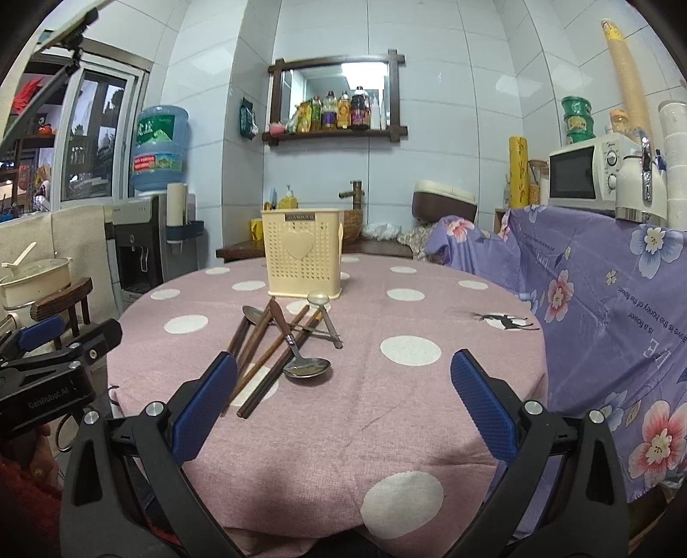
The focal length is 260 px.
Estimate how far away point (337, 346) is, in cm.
30.0
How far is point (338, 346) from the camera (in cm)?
29.8
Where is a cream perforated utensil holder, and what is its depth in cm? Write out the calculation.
Pixel: (301, 239)
Edge pixels: (265, 254), (340, 254)
Apparent size = 340 − 265 = 75 px
True size ≈ 13.3 cm
Depth = focal length × true size ÷ apparent size = 260 × 13.3 ÷ 75 = 46.1 cm
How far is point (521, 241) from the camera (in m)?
0.912
